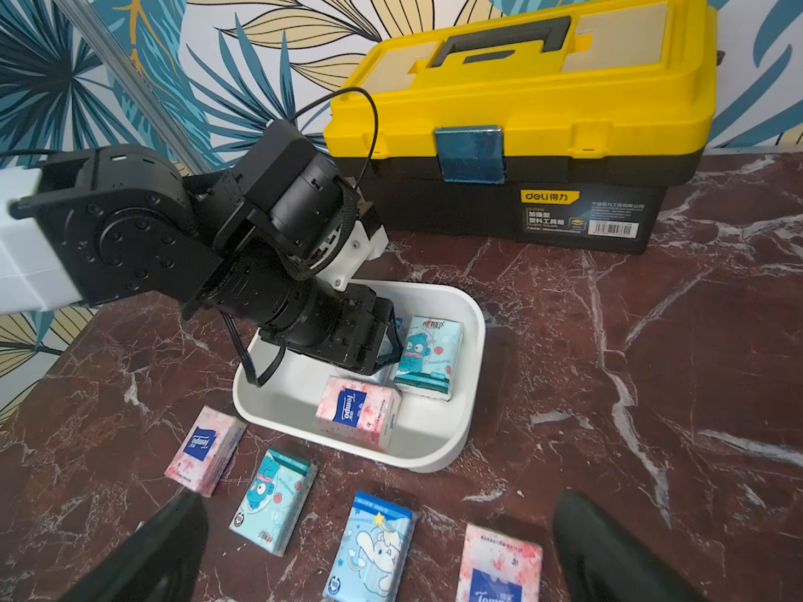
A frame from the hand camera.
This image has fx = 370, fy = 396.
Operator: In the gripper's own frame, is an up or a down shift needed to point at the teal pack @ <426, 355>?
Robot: Down
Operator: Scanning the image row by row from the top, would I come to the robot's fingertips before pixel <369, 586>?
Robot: Yep
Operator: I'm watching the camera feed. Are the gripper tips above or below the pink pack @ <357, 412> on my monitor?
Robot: Below
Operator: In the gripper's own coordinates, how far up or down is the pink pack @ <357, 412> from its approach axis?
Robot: Down 16.2 centimeters
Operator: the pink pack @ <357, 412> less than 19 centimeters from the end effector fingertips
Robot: Nope
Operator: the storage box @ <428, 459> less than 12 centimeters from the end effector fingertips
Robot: Nope
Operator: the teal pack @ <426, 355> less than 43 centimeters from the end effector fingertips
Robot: Yep
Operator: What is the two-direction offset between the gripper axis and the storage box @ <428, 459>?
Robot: Right 3.7 centimeters and down 13.6 centimeters
